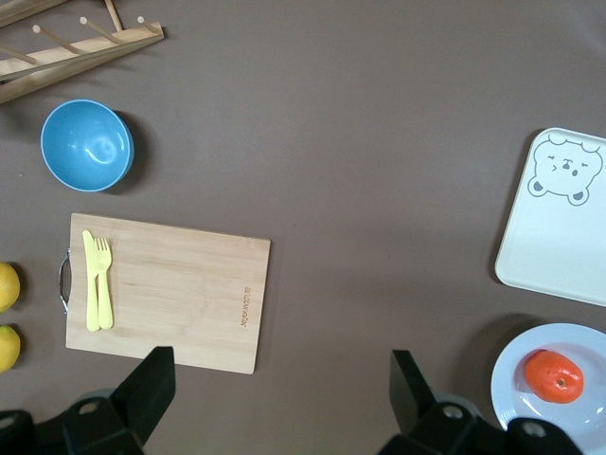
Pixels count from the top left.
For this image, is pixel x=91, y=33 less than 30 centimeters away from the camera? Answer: no
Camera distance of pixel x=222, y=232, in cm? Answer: Looks like 60.6 centimeters.
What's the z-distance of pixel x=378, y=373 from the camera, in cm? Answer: Roughly 64.9 centimeters from the viewpoint.
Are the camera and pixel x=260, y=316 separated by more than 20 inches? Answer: yes
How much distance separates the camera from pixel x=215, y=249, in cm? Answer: I'd estimate 60.3 centimeters.
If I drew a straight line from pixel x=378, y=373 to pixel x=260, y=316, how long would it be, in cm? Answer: I get 23.2 centimeters.
